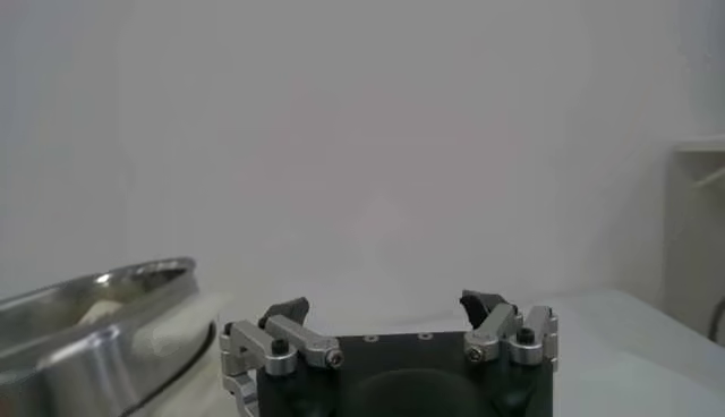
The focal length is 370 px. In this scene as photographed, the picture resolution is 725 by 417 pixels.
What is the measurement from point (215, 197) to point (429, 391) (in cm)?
58.0

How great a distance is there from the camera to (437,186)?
2.024ft

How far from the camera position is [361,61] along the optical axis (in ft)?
1.914

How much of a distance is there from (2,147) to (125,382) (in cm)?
60.8

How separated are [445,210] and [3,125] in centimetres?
75.2

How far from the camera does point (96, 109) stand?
61.0cm

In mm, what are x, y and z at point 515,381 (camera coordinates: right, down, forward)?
(55, 61, 136)

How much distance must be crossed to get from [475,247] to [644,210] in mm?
288

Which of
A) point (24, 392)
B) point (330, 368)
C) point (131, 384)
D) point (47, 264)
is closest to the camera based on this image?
point (330, 368)

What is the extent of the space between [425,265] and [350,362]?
0.504 metres

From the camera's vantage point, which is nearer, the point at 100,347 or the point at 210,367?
the point at 100,347

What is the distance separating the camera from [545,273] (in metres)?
0.641

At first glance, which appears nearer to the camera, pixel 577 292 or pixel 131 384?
pixel 131 384

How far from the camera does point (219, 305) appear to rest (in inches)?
13.80

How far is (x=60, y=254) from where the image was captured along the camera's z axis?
65.8 centimetres

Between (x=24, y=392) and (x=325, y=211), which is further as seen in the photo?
(x=325, y=211)

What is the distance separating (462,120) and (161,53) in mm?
493

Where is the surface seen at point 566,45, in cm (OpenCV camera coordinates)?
(31.2, -26.2, 57.3)

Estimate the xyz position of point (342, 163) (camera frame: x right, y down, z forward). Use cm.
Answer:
(-3.7, -8.4, 61.4)

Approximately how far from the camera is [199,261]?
2.138 feet

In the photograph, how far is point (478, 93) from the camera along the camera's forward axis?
0.588 m

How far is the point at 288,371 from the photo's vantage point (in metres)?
0.144

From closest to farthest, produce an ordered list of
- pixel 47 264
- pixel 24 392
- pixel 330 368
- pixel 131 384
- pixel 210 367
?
pixel 330 368 → pixel 24 392 → pixel 131 384 → pixel 210 367 → pixel 47 264
